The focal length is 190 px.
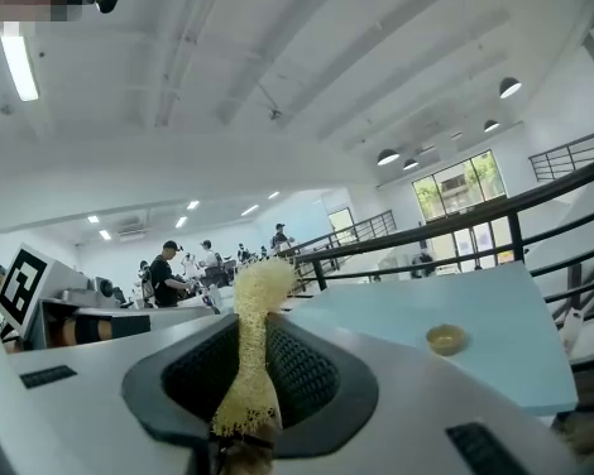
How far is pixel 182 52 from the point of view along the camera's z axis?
1.245 metres

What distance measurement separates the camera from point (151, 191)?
2.115 m

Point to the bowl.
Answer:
(444, 339)

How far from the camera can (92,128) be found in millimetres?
1456

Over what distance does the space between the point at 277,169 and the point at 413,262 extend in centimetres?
677.2

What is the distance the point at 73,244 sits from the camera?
3336 millimetres

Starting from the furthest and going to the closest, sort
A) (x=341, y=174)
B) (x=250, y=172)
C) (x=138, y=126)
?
(x=341, y=174) > (x=250, y=172) > (x=138, y=126)

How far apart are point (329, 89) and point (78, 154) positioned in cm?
446.9

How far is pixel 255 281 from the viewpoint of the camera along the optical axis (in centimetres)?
10.5

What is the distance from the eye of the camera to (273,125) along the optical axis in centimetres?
385.9

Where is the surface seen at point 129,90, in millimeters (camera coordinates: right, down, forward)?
(-2049, -1921, 1404)

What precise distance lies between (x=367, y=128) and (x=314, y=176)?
7.470 feet

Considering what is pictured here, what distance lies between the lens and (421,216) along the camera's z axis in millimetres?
7176

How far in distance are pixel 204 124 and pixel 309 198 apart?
4208 millimetres

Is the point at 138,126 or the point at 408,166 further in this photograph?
the point at 408,166

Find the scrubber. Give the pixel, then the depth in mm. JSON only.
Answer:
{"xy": [260, 281], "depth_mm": 106}

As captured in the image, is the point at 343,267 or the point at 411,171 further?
the point at 411,171

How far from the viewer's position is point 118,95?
4.466ft

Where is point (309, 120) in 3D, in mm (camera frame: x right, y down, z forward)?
(391, -2783, 4159)
